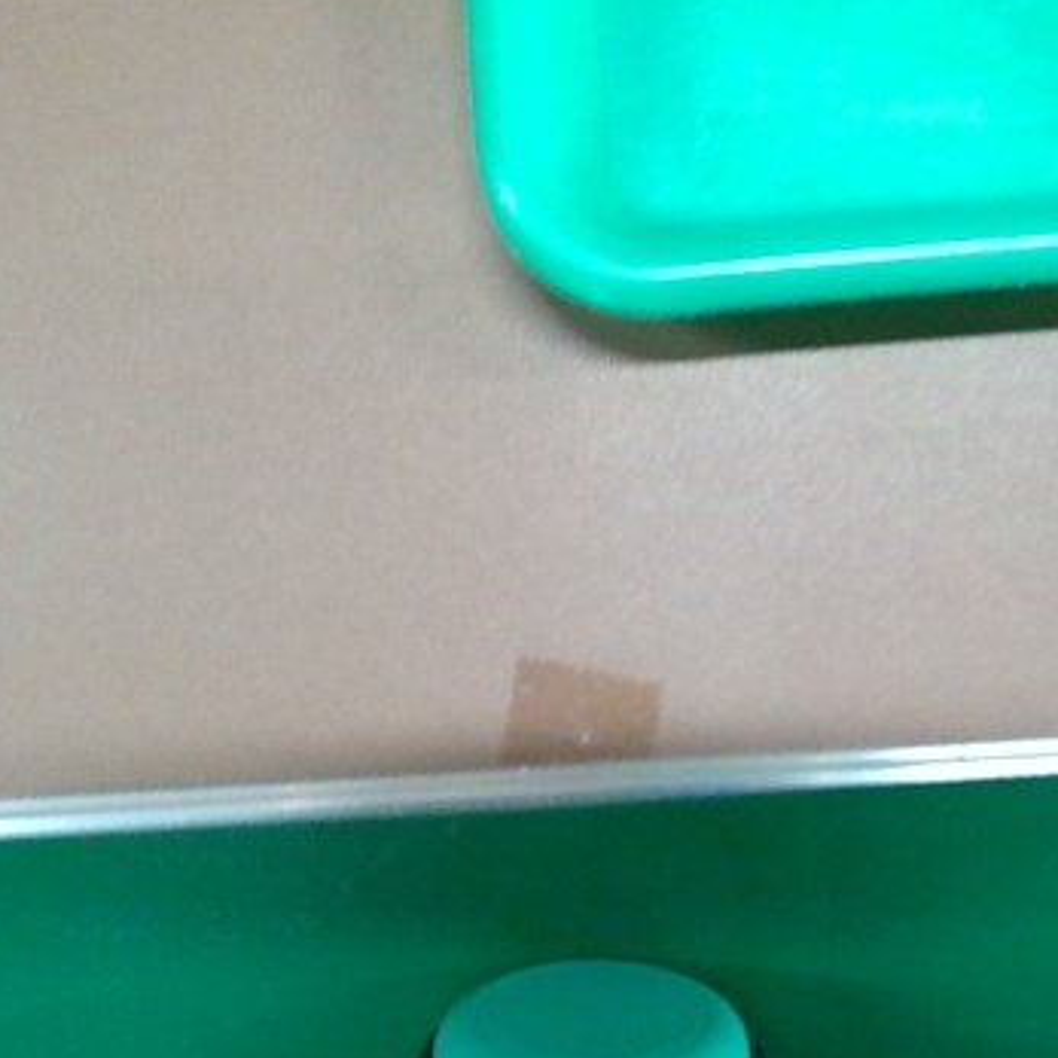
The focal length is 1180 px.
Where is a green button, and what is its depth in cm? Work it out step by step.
Pixel: (593, 1047)
Endpoints: (434, 1048), (748, 1048)
Size in pixels = 748 - 434 = 314 px
Actual size ≈ 3.8 cm
Depth = focal length · actual size / size in pixels = 1180 · 3.8 / 314 = 14.3 cm
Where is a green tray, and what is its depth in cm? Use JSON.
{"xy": [775, 123], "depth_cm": 22.0}
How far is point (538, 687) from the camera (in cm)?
23.3
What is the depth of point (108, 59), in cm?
22.6
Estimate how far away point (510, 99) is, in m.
0.199
